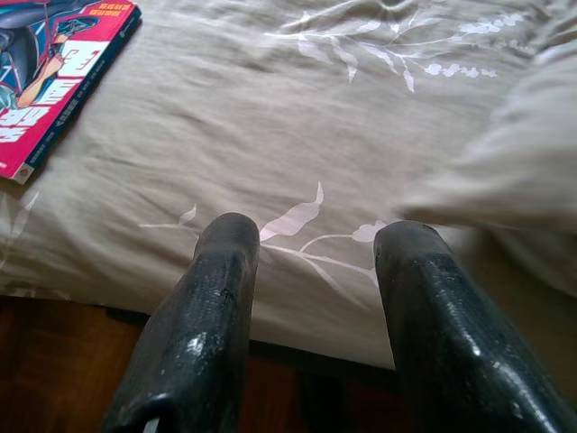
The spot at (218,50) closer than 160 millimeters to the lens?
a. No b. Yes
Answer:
a. No
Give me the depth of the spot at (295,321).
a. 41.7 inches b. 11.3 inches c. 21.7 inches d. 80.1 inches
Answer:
b. 11.3 inches
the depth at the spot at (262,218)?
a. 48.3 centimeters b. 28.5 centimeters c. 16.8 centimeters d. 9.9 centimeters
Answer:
b. 28.5 centimeters
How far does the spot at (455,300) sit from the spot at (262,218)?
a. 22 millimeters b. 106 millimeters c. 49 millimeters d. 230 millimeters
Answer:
d. 230 millimeters
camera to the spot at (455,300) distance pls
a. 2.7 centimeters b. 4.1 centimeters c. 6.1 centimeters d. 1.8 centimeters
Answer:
c. 6.1 centimeters
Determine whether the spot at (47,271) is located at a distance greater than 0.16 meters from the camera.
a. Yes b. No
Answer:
a. Yes
